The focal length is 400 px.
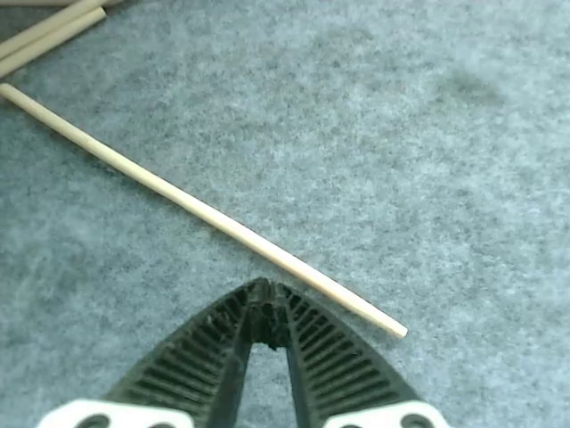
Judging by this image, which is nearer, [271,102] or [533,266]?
[533,266]

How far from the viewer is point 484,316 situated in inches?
5.64

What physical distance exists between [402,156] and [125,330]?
124 mm

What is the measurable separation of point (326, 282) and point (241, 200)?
0.046m

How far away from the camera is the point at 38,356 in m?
0.146

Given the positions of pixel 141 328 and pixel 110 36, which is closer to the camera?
pixel 141 328

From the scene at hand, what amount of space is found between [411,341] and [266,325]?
0.060 meters

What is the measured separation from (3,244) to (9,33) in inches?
4.02

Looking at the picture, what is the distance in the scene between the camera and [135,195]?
0.528 feet

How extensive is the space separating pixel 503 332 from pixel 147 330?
0.127 meters

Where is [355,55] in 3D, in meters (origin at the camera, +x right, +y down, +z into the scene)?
(0.026, -0.068, 0.173)

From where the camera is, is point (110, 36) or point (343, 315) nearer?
point (343, 315)

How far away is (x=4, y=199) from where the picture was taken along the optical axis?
16.3 cm

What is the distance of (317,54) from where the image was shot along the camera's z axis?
0.173m

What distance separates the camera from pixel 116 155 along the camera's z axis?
161 mm

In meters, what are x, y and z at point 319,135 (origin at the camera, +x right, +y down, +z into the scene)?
(0.010, -0.032, 0.164)

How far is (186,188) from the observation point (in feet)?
0.527

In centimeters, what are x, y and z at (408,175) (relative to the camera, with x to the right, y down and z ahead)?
(4.5, -1.5, 15.8)

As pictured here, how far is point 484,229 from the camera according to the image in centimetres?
15.1

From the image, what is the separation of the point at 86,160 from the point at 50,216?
0.087 feet

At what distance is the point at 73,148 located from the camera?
16.8 cm
